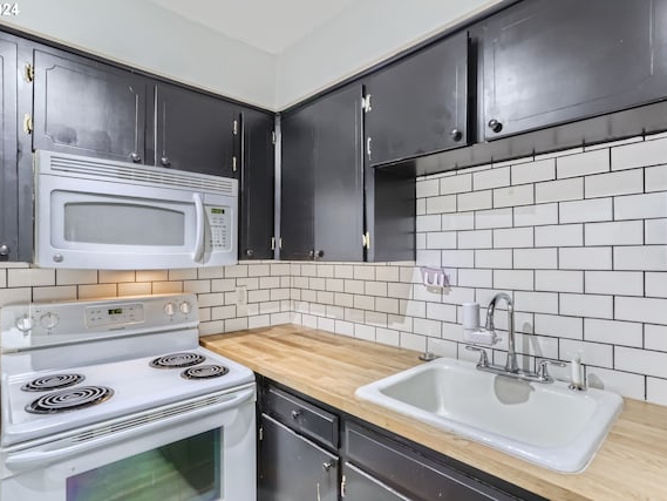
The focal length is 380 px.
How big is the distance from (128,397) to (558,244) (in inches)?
65.1

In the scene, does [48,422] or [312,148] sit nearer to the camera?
[48,422]

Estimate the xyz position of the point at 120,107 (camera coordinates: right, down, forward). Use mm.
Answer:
(-904, -607, 1633)

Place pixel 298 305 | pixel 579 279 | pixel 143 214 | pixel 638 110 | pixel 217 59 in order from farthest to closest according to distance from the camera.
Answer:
pixel 298 305
pixel 217 59
pixel 143 214
pixel 579 279
pixel 638 110

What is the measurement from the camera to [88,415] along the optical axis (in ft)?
4.02

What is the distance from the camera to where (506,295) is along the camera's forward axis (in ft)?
4.64

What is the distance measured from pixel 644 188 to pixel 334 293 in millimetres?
1538

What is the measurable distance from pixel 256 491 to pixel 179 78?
191cm

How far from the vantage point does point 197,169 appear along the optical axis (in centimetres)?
184

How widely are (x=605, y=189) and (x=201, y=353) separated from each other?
1880 mm

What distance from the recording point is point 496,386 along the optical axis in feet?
4.64

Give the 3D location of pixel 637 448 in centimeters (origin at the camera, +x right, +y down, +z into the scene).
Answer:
(74, 49, 92)

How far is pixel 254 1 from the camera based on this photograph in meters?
1.74

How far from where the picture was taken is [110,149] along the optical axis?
160cm

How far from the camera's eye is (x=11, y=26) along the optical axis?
1388 mm

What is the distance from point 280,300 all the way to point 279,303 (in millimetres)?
18

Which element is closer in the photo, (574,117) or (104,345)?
(574,117)

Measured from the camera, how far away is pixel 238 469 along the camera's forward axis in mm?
1577

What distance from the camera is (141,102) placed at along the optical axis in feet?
5.54

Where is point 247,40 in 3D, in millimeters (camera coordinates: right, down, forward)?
(-460, -1133, 2063)

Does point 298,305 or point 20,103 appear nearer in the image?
point 20,103

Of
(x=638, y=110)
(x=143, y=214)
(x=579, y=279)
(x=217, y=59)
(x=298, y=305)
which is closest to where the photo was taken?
(x=638, y=110)

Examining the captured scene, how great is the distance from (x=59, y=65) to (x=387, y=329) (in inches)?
71.4
